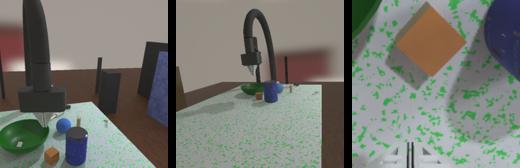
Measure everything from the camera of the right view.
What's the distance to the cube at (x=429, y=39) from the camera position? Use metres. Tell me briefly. Looking through the camera, the cube at (x=429, y=39) is about 0.198 metres away.
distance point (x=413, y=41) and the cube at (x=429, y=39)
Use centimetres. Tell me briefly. The segment joining point (x=413, y=41) and the cube at (x=429, y=39) has a length of 1.2 centimetres.
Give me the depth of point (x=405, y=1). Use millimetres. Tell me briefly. Point (x=405, y=1) appears at a camera distance of 222 millimetres.
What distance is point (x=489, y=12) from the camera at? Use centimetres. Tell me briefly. Point (x=489, y=12) has a depth from the camera of 22.3 centimetres.
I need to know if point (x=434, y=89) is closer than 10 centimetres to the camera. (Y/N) N
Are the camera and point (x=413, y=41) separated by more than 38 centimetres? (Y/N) N
